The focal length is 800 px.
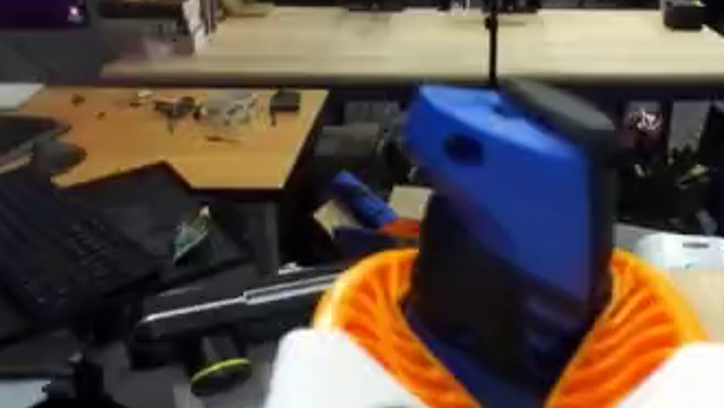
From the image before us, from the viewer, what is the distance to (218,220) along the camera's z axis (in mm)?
1004

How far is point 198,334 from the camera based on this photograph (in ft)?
0.906

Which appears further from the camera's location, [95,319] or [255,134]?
[255,134]

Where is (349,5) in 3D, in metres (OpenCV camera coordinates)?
(-0.038, -0.748, 3.081)

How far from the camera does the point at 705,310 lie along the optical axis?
2.642 ft

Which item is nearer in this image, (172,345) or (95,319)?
(172,345)

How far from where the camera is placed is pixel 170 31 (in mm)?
2459

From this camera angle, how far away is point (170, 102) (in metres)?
1.980

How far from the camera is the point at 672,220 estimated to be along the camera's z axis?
99.14 inches

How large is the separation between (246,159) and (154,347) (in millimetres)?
1351

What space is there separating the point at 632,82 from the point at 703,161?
24.77 inches

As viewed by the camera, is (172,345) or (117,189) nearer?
(172,345)

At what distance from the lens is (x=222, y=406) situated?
0.278 m

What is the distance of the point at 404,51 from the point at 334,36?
0.304 meters

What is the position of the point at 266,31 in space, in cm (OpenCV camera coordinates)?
(-30.2, -56.4, 272.4)

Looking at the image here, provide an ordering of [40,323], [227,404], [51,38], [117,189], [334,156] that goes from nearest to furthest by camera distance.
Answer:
1. [227,404]
2. [40,323]
3. [117,189]
4. [51,38]
5. [334,156]

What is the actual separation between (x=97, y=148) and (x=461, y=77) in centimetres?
96.4

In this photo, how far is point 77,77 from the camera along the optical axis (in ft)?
8.130

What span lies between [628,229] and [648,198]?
159.2cm

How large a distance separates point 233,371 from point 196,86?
82.47 inches

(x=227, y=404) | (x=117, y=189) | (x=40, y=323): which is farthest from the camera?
(x=117, y=189)

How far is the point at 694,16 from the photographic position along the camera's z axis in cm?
256.8

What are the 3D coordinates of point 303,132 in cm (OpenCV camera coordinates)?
(-11.7, -15.1, 174.5)
